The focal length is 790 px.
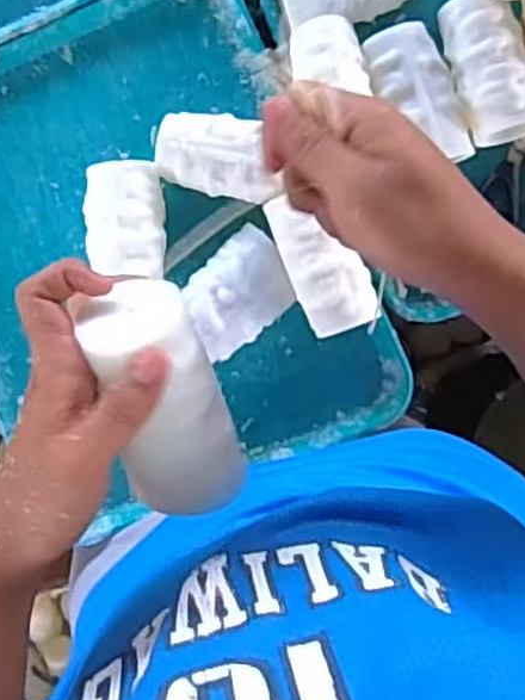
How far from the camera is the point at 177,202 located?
684mm

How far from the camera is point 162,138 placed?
2.095 feet

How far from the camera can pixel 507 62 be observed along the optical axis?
618 millimetres

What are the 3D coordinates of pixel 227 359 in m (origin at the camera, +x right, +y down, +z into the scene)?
(-0.032, 0.005, 0.691)

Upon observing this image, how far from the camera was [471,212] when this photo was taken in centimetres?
36.2

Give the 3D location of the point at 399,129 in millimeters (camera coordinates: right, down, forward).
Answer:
(63, -105, 370)

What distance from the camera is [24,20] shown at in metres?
0.670

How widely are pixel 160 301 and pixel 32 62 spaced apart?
42.4 centimetres

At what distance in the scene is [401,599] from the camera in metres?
0.359

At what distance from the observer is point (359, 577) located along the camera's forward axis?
372 millimetres

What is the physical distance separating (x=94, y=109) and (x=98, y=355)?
39.4cm

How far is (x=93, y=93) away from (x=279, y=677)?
0.531 meters

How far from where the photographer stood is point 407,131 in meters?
0.370

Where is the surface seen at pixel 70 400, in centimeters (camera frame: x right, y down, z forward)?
(-8.9, 2.2, 36.6)

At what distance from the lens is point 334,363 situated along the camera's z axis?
2.276 feet

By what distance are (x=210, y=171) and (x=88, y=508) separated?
0.362 meters
